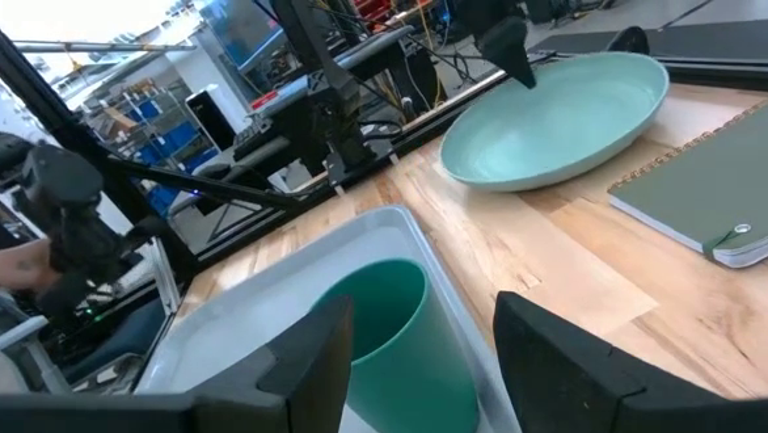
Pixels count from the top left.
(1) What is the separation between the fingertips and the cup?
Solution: Approximately 117 millimeters
